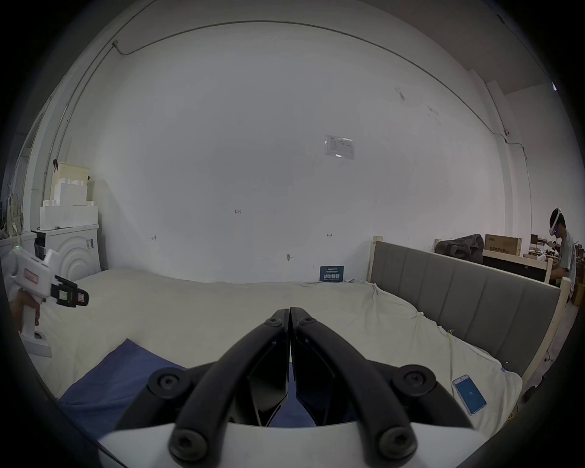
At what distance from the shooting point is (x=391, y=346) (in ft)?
1.472

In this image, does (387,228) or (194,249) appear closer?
(194,249)

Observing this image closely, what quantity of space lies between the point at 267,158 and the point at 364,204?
29.20 inches

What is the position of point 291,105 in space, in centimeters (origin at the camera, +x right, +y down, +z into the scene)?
(-1.2, -92.2, 102.3)

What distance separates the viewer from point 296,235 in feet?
3.655

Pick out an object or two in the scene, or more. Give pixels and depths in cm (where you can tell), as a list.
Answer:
- phone (469, 395)
- blue shirt (127, 367)
- grey headboard (459, 295)
- bed (221, 303): 74.5 cm

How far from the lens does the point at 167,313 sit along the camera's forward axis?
56.7 cm

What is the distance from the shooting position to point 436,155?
123.3 cm

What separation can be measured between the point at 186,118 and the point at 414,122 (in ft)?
6.534

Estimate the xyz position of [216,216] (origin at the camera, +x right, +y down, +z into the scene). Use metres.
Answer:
(-0.488, -0.117, 1.031)

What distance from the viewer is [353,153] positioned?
1.120 metres

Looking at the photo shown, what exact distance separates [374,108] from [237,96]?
1109 millimetres

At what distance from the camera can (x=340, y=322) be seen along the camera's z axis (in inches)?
24.81

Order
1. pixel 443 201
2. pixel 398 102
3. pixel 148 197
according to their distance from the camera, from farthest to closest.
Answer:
pixel 443 201 > pixel 398 102 > pixel 148 197

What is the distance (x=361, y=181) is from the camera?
1145mm

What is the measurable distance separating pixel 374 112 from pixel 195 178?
1.480 m

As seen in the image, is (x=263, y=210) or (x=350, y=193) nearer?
(x=263, y=210)

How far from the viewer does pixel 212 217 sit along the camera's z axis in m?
1.029
